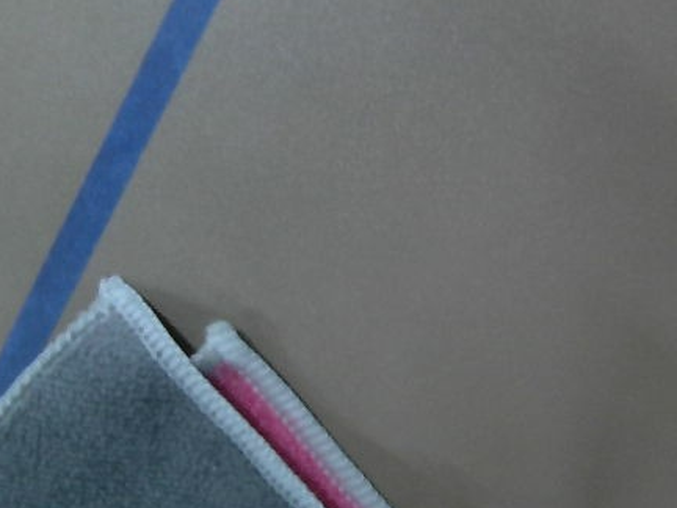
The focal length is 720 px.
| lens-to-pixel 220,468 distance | 7 inches. |
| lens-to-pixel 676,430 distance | 6 inches. |
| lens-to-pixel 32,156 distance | 7 inches. |
